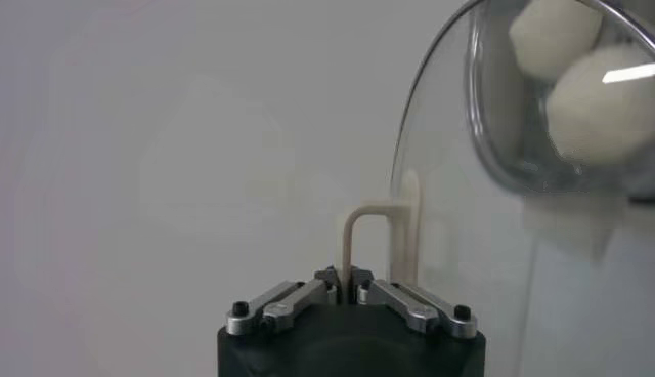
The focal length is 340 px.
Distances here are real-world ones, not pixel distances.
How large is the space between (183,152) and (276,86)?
19.9 centimetres

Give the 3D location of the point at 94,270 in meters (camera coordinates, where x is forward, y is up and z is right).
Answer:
(0.631, -0.153, -0.444)

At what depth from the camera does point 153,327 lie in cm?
65.0

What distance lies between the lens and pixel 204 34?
1.785 ft

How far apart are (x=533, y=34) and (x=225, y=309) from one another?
2.040 ft

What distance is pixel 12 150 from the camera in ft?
1.925

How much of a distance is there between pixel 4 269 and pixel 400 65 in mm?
817

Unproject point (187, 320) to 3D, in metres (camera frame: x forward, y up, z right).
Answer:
(0.643, -0.250, -0.272)

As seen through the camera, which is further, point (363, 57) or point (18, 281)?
point (18, 281)

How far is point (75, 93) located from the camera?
56.7 cm

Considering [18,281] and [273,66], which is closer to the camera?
[273,66]

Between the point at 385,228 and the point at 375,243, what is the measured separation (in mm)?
31

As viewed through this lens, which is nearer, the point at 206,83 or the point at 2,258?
the point at 206,83

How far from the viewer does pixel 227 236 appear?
60.9 centimetres

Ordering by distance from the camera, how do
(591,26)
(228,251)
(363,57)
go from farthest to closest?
(228,251)
(363,57)
(591,26)

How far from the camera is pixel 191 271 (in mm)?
625

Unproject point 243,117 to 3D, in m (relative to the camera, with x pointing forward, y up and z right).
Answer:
(0.568, 0.122, -0.145)

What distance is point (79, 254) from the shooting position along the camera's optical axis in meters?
0.626

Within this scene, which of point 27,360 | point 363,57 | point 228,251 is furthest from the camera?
point 27,360

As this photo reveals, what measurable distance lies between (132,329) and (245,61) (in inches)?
21.73

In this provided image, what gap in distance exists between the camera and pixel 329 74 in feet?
1.797

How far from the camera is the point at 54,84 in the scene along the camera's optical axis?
0.565 metres

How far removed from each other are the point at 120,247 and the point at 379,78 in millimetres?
554
